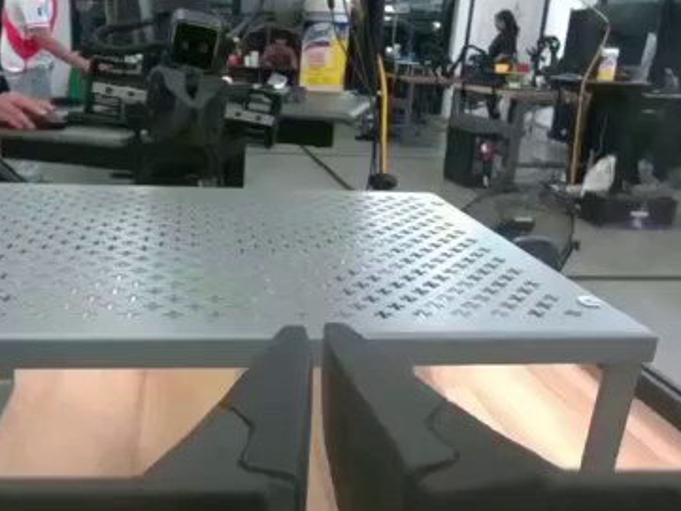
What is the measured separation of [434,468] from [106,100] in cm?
56.6

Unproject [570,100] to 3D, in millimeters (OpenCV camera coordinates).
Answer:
(1720, -1175, 4868)

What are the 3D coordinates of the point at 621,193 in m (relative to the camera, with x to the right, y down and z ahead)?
(2.009, -0.453, 4.704)

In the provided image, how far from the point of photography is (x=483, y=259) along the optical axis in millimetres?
317

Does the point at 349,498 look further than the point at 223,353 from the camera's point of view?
No

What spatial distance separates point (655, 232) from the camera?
4.56 m

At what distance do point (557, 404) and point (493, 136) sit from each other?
5089 millimetres

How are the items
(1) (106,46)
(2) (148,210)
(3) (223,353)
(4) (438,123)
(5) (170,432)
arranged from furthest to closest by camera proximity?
(4) (438,123)
(1) (106,46)
(5) (170,432)
(2) (148,210)
(3) (223,353)

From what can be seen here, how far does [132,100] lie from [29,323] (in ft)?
1.30

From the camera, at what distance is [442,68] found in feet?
18.44

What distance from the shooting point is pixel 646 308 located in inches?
124.92

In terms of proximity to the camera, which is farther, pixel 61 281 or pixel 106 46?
pixel 106 46

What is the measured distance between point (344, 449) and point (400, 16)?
5.84 m

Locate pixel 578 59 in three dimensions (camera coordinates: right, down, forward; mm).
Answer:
(1789, -1499, 4895)

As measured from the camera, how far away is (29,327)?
0.20m

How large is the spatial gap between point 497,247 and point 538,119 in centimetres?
544.0

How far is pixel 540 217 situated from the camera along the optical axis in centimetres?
285.8

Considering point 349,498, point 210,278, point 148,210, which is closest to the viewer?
point 349,498

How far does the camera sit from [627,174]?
4828 millimetres

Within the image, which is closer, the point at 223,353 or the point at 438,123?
the point at 223,353

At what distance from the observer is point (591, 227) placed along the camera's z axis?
453.5cm

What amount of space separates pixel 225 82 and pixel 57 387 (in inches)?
11.99

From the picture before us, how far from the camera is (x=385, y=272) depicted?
11.40 inches
